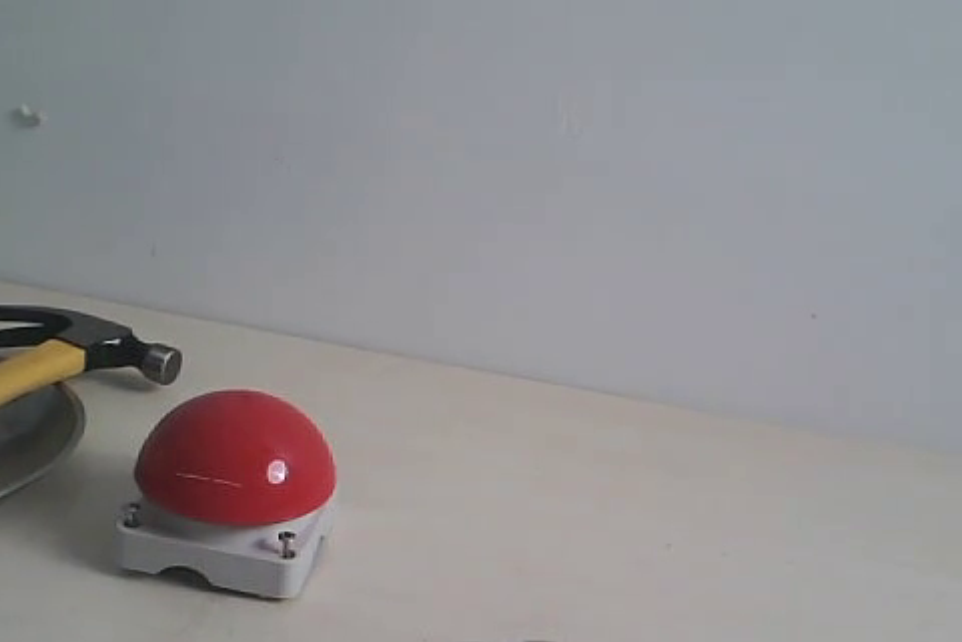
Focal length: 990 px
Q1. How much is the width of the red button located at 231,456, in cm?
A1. 8.5cm.

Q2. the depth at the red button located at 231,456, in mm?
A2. 427mm.

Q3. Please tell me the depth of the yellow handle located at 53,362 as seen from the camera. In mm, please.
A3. 534mm.

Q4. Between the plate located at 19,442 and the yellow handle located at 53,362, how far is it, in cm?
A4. 5.0cm.

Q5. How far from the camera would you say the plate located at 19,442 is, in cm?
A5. 51.0cm.

